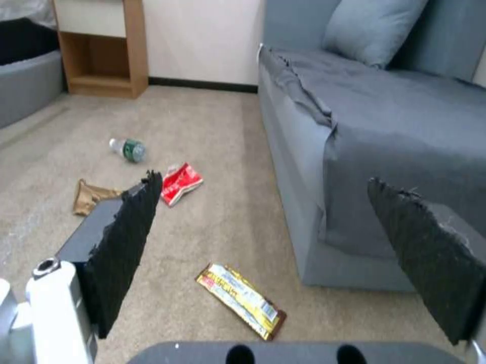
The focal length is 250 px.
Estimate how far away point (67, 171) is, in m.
0.876
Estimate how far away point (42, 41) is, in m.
1.334
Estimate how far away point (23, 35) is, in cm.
121.2
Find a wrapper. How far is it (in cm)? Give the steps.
Location: (241, 299)
Endpoints: (206, 267), (276, 328)
Apparent span = sqrt((276 - 206)^2 + (328 - 267)^2) = 93 px
True span ≈ 20.0 cm
Depth = focal length * true span / apparent span = 250 * 20.0 / 93 = 53.8 cm
